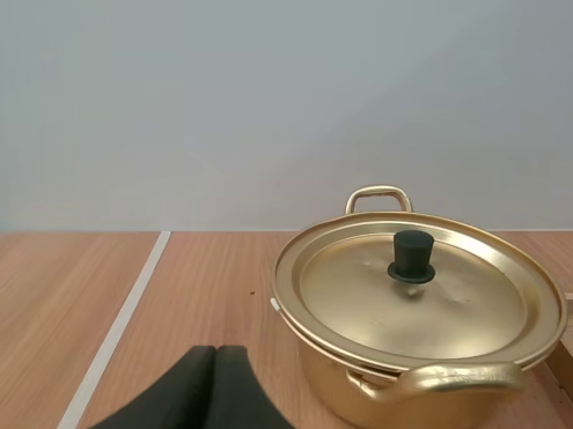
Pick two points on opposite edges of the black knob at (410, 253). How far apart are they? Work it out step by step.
True size ≈ 3.2 cm
Edge pixels: (410, 230), (410, 283)
Size in the image = 283 - 230 = 53 px
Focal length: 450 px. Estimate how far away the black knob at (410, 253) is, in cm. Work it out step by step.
Distance = focal length * true size / size in the image = 450 * 3.2 / 53 = 27.2 cm
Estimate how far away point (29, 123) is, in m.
0.448
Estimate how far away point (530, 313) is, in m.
0.250
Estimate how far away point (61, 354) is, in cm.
33.4
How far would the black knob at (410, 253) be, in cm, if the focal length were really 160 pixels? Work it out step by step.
Distance = focal length * true size / size in the image = 160 * 3.2 / 53 = 9.7 cm
